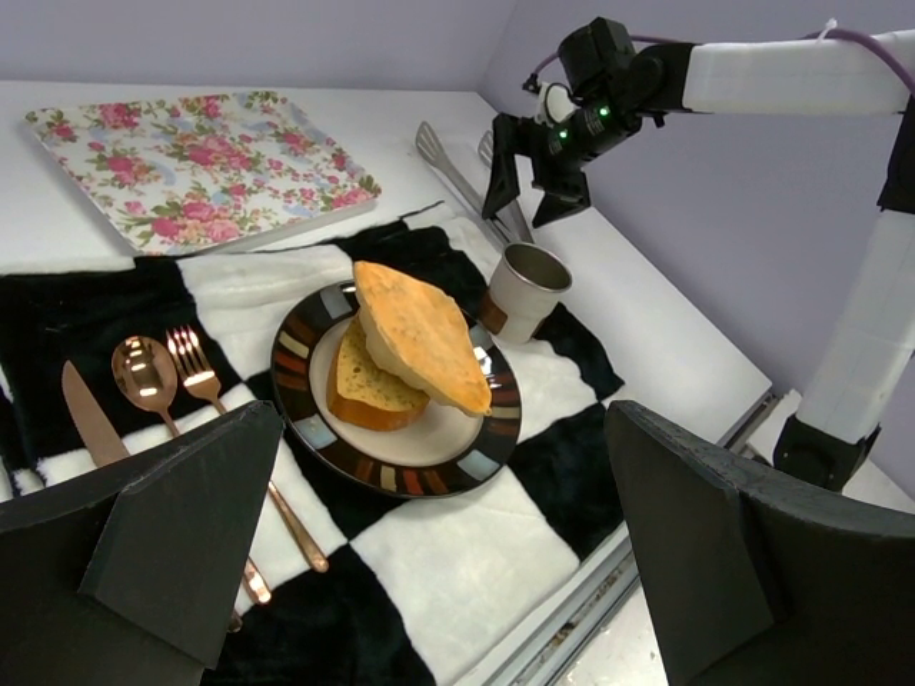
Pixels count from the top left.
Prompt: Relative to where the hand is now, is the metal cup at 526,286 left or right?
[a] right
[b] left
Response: a

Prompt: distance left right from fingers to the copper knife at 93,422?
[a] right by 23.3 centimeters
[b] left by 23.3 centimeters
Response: b

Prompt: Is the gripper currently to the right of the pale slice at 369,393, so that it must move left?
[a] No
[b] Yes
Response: b

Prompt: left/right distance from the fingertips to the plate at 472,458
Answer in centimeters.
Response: right by 1.5 centimeters

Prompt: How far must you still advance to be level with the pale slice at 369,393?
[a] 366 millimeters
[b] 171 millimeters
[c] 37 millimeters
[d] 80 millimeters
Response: b

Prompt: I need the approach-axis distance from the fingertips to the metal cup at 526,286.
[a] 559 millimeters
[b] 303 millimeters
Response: b

